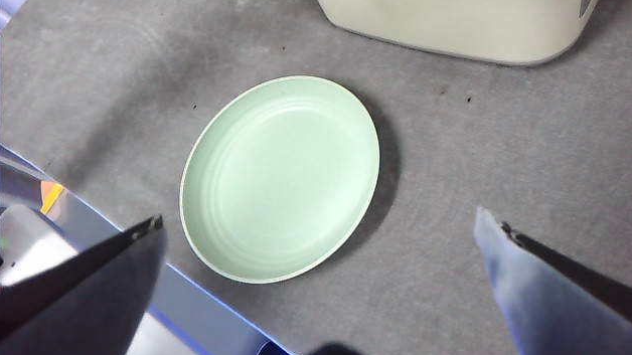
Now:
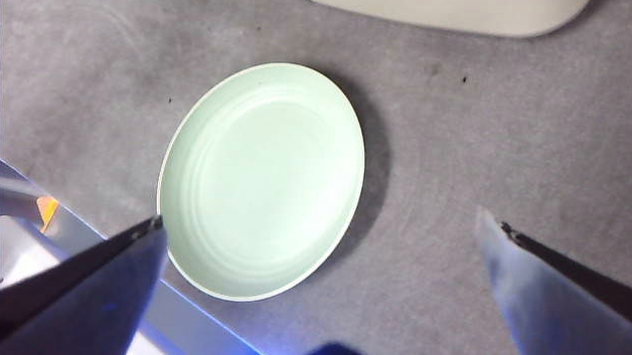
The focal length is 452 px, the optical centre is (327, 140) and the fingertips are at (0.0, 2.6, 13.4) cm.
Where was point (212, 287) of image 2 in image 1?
[229, 271]
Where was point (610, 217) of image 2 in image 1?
[593, 219]
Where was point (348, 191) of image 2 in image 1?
[362, 191]
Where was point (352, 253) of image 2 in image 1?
[362, 246]
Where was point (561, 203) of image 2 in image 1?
[551, 206]
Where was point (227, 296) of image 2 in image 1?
[243, 278]
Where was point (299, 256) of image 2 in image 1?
[312, 247]
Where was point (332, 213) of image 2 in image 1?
[345, 210]
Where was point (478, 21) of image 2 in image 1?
[484, 48]
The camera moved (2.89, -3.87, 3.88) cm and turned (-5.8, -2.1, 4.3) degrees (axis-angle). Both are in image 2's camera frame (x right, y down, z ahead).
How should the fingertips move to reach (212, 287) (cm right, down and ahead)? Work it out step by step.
Same point in image 1: (229, 271)
Lens distortion: small
Without the rotation = (229, 271) rotated by (5.8, 2.1, -4.3) degrees = (256, 228)
Parallax in y = 228 − 287 = -59 px
Pixels from centre = 228 − 140 = 88 px
Depth = (focal length × move down − pixels from centre × move ahead) ÷ parallax = (452 × (-3.87) − 88 × 3.88) ÷ (-59) = (-1749.24 − 341.44) ÷ (-59) = -2090.68 ÷ (-59) = 35.4 cm
Right of the camera ≈ -8.9 cm
Down from the camera ≈ 11.4 cm
Offset = (right, down, depth) − fingertips = (-8.9, 11.4, 35.4) − (0.0, 2.6, 13.4) = (-8.9, 8.8, 22.0) cm
Is that point where the fingertips would close? no
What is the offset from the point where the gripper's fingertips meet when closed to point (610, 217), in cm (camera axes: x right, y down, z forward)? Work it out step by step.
Same point in image 1: (593, 219)
Lens distortion: small
Without the rotation = (593, 219) rotated by (5.8, 2.1, -4.3) degrees = (616, 153)
Parallax in y = 153 − 217 = -64 px
Pixels from centre = 153 − 140 = 13 px
Depth = (focal length × move down − pixels from centre × move ahead) ÷ parallax = (452 × (-3.87) − 13 × 3.88) ÷ (-64) = (-1749.24 − 50.44) ÷ (-64) = -1799.68 ÷ (-64) = 28.1 cm
Right of the camera = (x − centre x) × depth ÷ focal length = (610 − 327) × 28.1 ÷ 452 = 17.6 cm
Down from the camera = (y − centre y) × depth ÷ focal length = (217 − 140) × 28.1 ÷ 452 = 4.8 cm
Offset = (right, down, depth) − fingertips = (17.6, 4.8, 28.1) − (0.0, 2.6, 13.4) = (17.6, 2.2, 14.7) cm
Is that point where the fingertips would close? no
